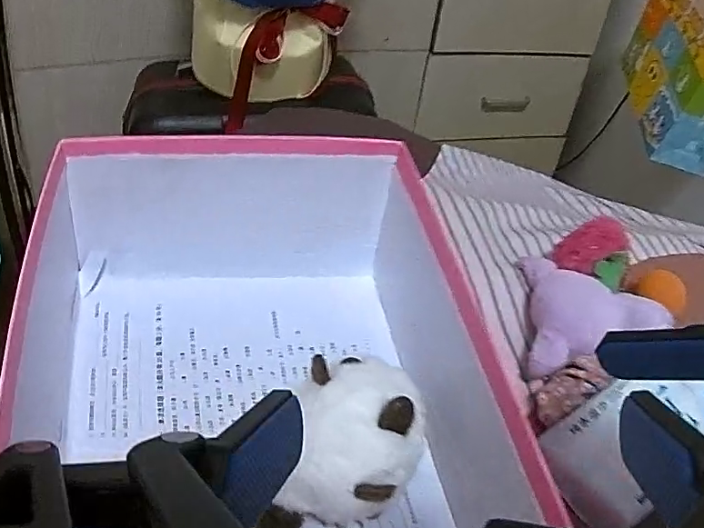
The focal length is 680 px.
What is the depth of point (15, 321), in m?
0.238
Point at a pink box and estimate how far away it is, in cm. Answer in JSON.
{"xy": [186, 272], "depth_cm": 41.6}
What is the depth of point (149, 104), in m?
0.845
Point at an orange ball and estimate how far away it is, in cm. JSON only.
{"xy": [656, 284], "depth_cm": 48.0}
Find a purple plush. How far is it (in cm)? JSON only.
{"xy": [570, 309], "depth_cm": 43.4}
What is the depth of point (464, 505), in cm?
31.5
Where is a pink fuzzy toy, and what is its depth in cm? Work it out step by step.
Pixel: (595, 239)
Edges: (560, 268), (622, 225)
Apparent size = sqrt((622 - 560)**2 + (268 - 225)**2) = 75 px
Real size ~ 5.4 cm
Depth = focal length * real size / apparent size = 680 * 5.4 / 75 = 49.0 cm
